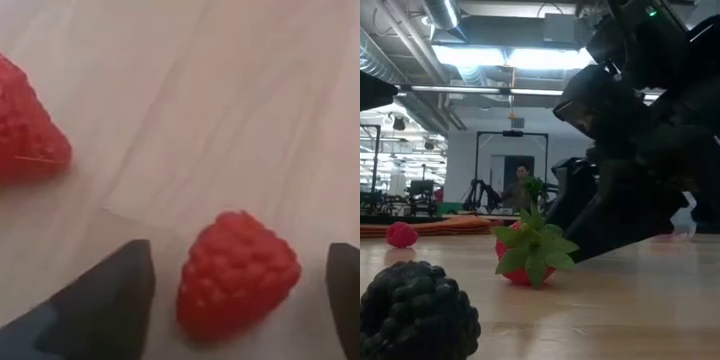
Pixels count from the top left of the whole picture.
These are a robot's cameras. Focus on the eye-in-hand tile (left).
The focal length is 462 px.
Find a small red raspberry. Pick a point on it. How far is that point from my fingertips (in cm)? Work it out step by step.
Where the fingertips would meet: at (237, 276), depth ≈ 10.9 cm
Small red raspberry: at (234, 271), depth ≈ 9.6 cm
Ahead = object depth − fingertip depth = 9.6 − 10.9 = -1.3 cm
Right of the fingertips ≈ -0.2 cm
Down from the fingertips ≈ -0.3 cm
Distance = √(ahead² + right² + down²) = √((-1.3)² + (-0.2)² + (-0.3)²) = 1.3 cm
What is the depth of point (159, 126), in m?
0.126
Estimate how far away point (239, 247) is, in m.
0.098
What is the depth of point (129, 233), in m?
0.113
